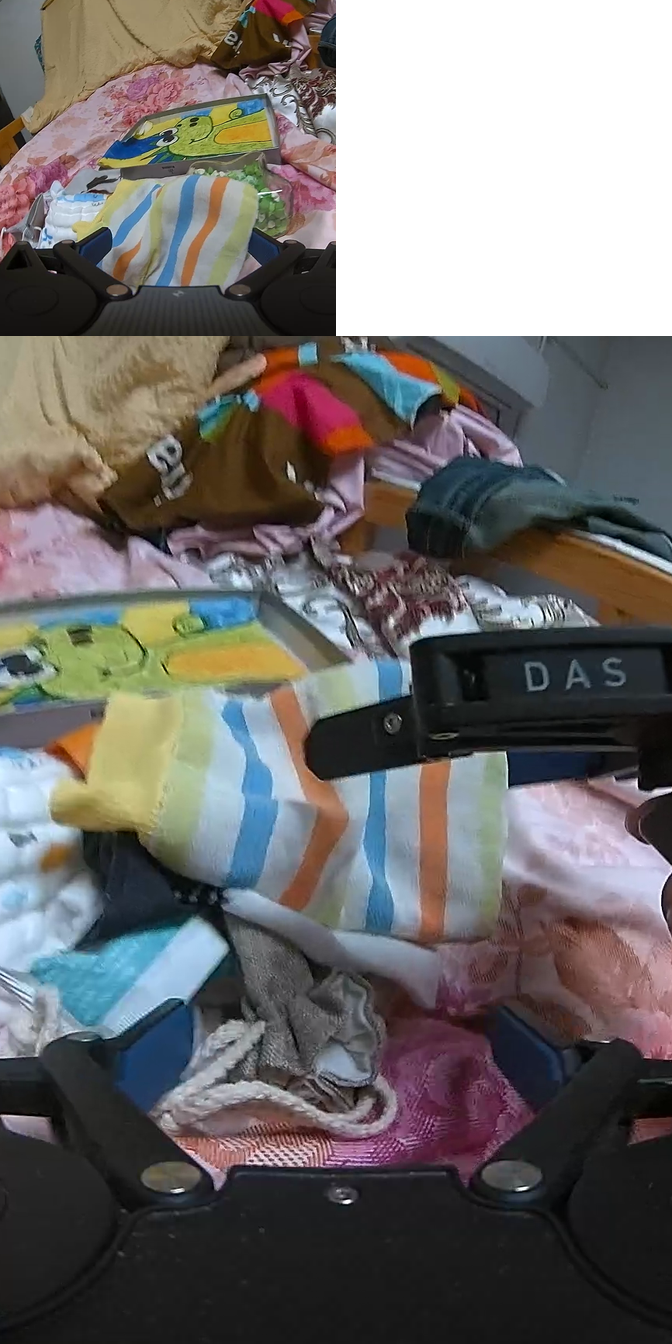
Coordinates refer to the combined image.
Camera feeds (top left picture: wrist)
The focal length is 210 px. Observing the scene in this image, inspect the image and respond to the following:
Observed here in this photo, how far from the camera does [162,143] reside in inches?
19.02

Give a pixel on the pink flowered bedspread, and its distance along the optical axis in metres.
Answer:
(63, 140), 0.591 metres

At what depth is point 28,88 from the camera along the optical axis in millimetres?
1232

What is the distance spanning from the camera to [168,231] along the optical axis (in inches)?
6.60

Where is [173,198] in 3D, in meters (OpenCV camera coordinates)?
(0.004, 0.025, 0.166)

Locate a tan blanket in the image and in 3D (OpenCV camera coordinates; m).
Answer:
(134, 30), at (-0.171, -0.658, 0.839)

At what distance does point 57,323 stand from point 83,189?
1.000ft

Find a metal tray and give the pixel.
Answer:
(272, 115)

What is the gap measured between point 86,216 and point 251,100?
43.4 centimetres

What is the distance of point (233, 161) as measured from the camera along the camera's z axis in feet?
0.827

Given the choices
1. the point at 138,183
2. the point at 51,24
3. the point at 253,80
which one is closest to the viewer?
the point at 138,183

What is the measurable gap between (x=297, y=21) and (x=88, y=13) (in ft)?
3.265

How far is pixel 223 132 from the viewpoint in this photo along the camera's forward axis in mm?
419

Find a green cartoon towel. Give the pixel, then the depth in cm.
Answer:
(198, 135), 44.8 cm

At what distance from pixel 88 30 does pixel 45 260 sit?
3.718ft

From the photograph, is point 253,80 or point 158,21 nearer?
point 253,80

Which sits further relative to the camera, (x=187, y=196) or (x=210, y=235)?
(x=187, y=196)

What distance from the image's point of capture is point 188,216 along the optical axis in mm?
160

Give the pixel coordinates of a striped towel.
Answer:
(176, 231)

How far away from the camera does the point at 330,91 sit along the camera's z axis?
263mm

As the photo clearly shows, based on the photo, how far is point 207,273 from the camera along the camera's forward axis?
13.0 cm

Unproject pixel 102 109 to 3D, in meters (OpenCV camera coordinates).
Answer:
(-0.247, -0.221, 0.735)
